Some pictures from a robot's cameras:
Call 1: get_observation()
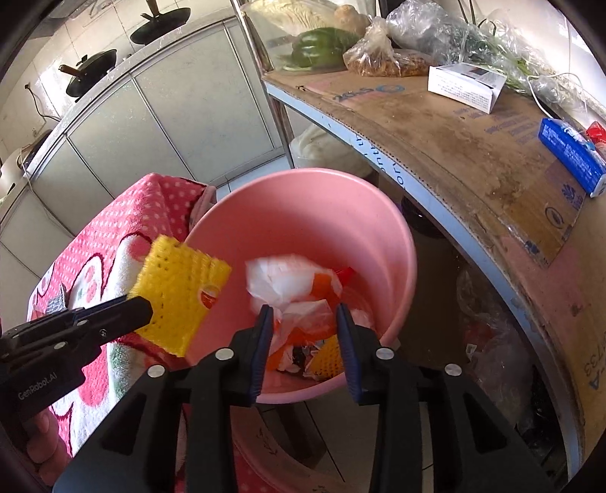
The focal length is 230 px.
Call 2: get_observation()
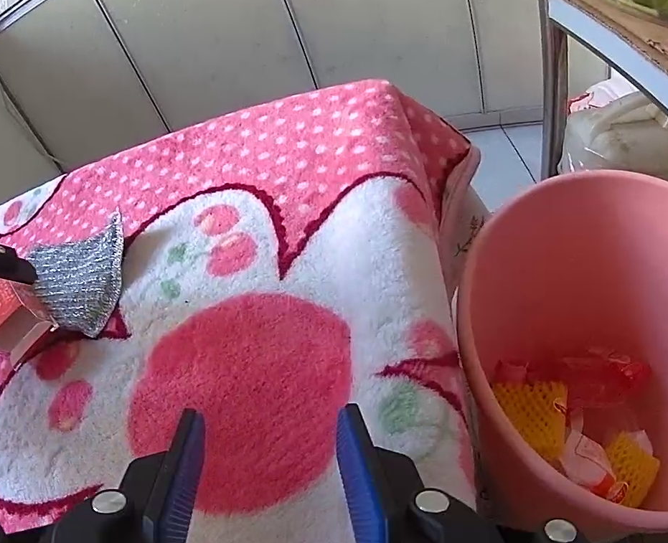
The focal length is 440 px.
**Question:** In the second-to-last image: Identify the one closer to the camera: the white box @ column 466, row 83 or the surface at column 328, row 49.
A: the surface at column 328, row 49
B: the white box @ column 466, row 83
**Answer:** B

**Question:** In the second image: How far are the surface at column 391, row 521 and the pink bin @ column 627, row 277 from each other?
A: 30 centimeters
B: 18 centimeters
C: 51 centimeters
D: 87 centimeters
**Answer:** A

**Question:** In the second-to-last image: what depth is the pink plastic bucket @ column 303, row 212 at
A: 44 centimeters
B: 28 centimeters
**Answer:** B

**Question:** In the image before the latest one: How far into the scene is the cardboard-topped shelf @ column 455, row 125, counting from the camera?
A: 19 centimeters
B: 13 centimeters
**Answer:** B

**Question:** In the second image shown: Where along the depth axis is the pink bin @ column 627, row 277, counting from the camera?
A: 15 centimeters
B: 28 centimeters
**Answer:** B

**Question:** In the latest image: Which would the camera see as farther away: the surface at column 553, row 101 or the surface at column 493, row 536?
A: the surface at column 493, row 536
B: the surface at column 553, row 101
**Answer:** B

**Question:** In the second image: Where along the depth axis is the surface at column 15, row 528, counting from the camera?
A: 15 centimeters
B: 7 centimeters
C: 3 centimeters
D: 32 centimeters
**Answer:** A

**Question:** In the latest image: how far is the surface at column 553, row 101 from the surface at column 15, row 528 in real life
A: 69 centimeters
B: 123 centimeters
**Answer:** A

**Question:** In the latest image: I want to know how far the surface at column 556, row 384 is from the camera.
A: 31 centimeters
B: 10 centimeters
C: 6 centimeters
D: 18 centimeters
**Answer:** A

